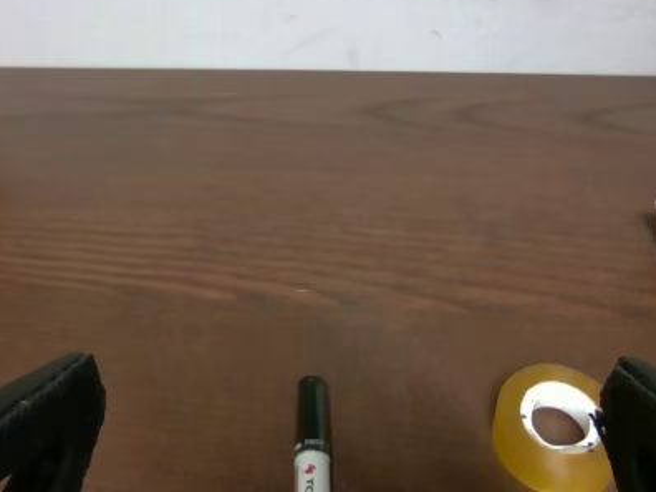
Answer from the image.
**Question:** After rotating the picture half a turn, is the tape roll at (550, 466) on the right or left of the black-capped marker at (312, 419)?
**Answer:** Left

**Question:** Is the tape roll at (550, 466)'s pixel column index in the image higher than the black-capped marker at (312, 419)'s?
**Answer:** Yes

